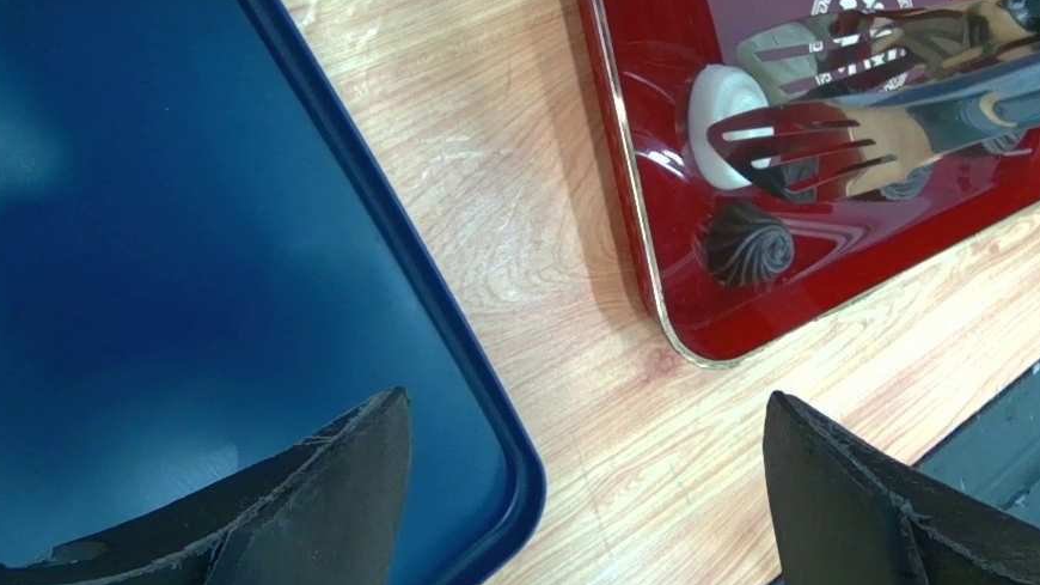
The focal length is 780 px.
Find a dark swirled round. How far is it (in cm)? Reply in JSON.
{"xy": [747, 244], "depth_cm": 25.3}
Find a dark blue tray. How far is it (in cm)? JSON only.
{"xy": [85, 239], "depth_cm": 16.9}
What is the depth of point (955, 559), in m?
0.07
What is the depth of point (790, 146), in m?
0.24
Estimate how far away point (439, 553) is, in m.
0.23
